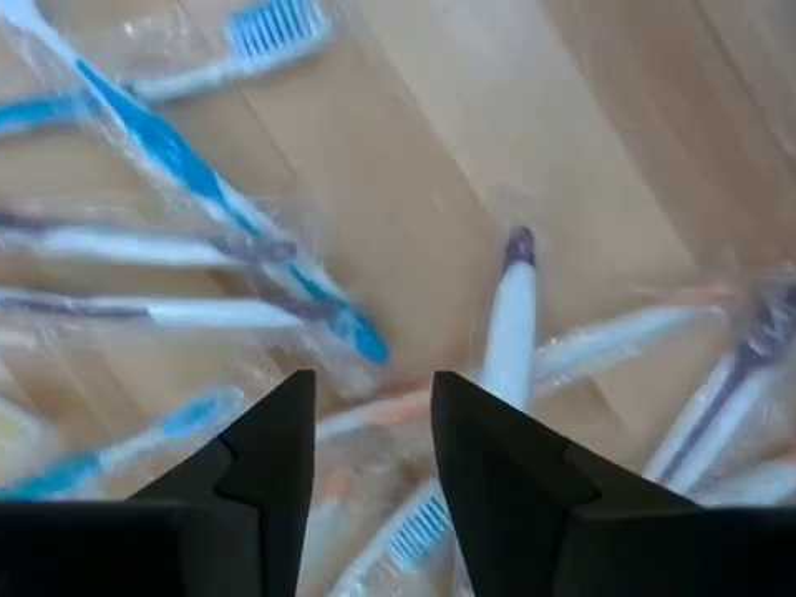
Input: Compute the distance from the fingertips to the toothbrush at pixel (262, 52). Use metres. A rough figure will do. Answer in a sentence.
Output: The gap from the gripper tips to the toothbrush at pixel (262, 52) is around 0.12 metres.
